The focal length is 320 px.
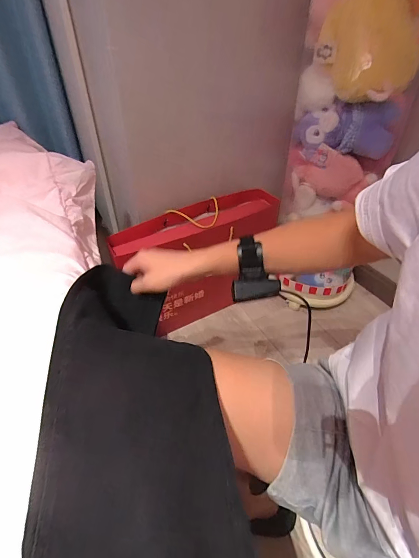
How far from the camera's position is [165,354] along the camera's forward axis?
403mm

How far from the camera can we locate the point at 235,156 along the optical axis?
1.07 meters

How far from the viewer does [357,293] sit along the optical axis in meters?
1.12

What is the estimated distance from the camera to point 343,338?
104.9cm

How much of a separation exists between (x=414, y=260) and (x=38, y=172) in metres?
0.69

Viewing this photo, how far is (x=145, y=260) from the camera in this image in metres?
0.50

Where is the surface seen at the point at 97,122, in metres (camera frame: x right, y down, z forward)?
(-0.344, -0.482, 0.929)

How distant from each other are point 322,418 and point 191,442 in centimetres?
21.6

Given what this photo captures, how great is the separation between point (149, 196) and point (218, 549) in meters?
1.04

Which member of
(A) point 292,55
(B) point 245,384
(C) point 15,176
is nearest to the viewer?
(B) point 245,384

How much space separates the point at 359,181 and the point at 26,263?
2.511ft

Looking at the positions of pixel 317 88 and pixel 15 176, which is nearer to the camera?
pixel 15 176

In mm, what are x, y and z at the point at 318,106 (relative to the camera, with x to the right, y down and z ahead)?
(257, -414, 750)

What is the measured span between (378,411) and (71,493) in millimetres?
335

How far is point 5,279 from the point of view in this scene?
0.47m

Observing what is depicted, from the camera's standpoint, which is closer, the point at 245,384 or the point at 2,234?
the point at 245,384

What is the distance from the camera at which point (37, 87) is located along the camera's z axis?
1.11 m

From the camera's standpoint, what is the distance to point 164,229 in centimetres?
86.7

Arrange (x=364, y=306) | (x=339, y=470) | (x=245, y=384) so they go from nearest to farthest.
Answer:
(x=245, y=384) → (x=339, y=470) → (x=364, y=306)

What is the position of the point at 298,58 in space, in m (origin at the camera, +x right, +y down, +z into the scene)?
(0.270, -0.682, 0.952)

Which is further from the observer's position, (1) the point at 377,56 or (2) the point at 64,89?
(2) the point at 64,89

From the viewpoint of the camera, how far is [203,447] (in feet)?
1.07

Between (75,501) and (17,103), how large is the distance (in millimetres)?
1353
